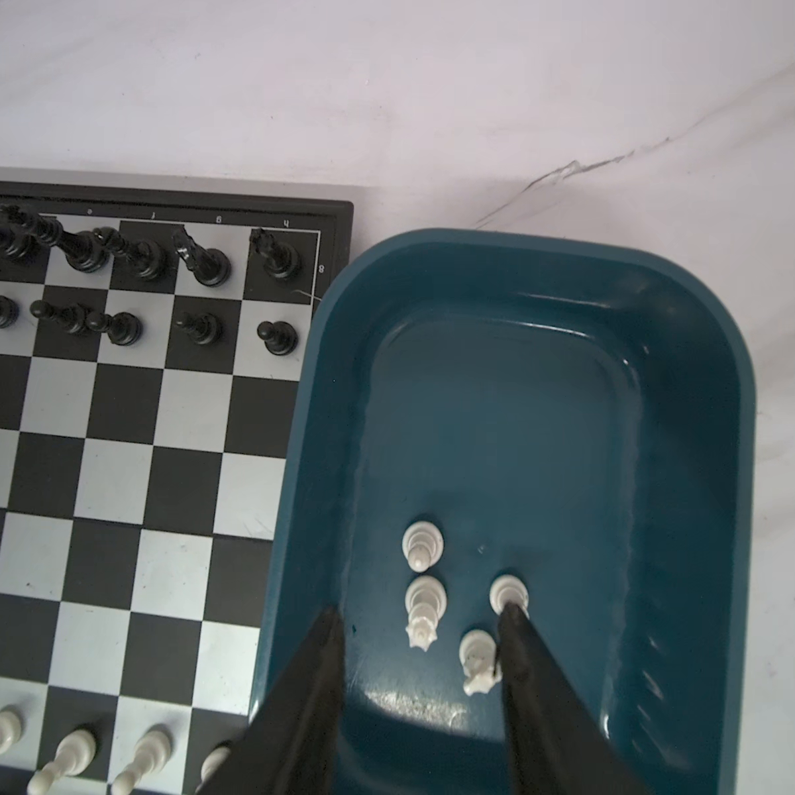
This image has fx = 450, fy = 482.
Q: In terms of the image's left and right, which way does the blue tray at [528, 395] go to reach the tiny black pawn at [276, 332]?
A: left
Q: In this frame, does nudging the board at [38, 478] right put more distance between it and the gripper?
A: no
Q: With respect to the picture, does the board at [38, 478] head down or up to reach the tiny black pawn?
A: up
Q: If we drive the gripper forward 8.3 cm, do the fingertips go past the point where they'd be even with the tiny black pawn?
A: no
